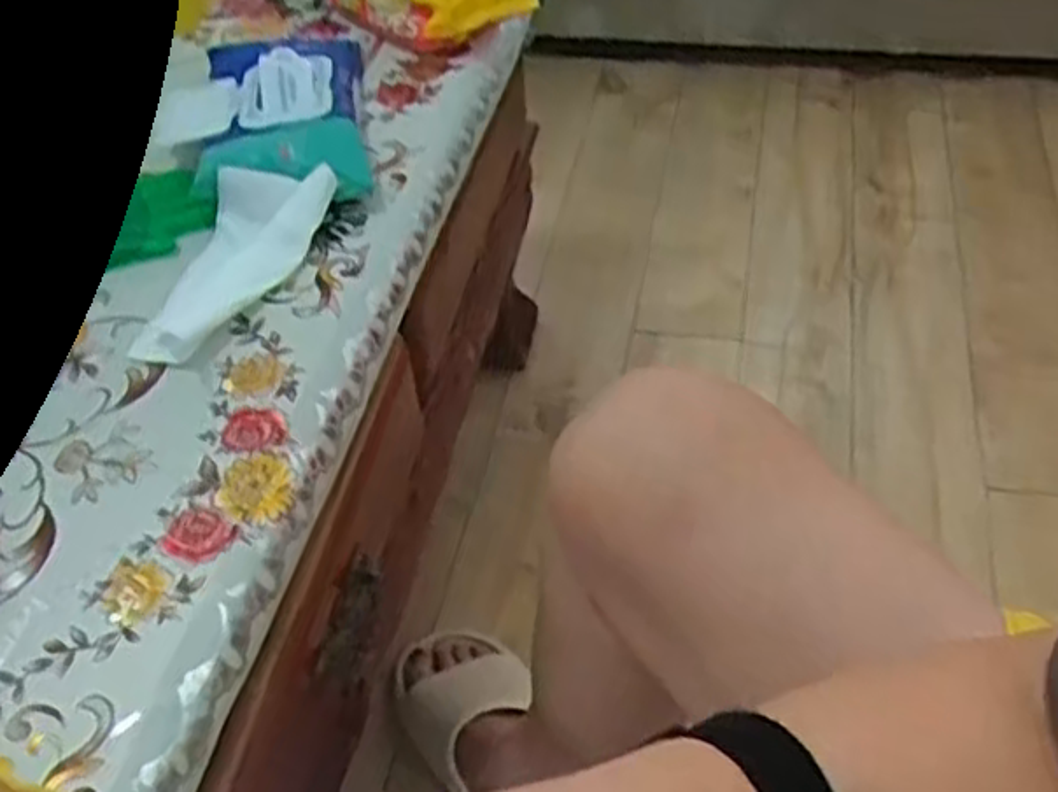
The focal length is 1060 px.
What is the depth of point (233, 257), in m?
0.59
